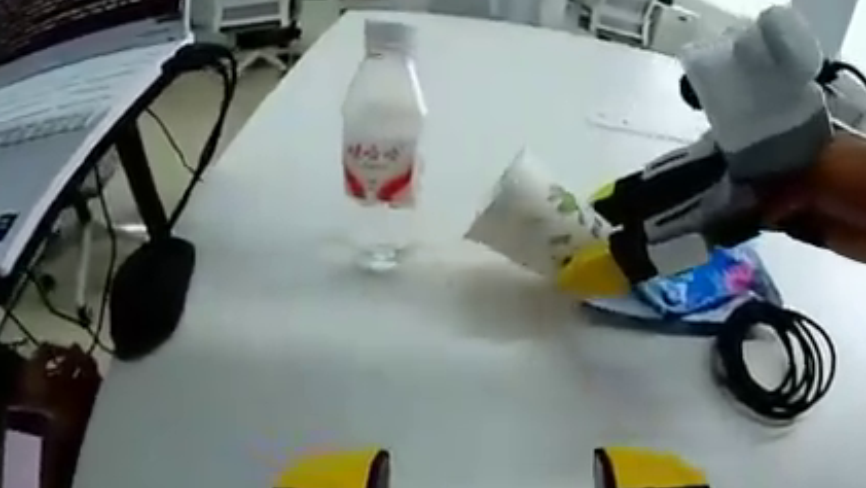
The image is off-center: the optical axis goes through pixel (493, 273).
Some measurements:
Prompt: Give the cup's coordinates in the camera frame, in centimeters, with axes x right, y down, z forward.
Response: 2.5, -2.2, 24.8

Prompt: I need the 3D location of the bottle in the camera's coordinate frame (x right, y down, z forward). What is it in centimeters?
Response: -6.0, -8.5, 22.9

Prompt: Please provide the camera-relative position of the black mouse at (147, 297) as an (x, y, z) triple in centimeters, using the convention x right, y down, z forward.
Response: -23.7, 2.4, 22.8

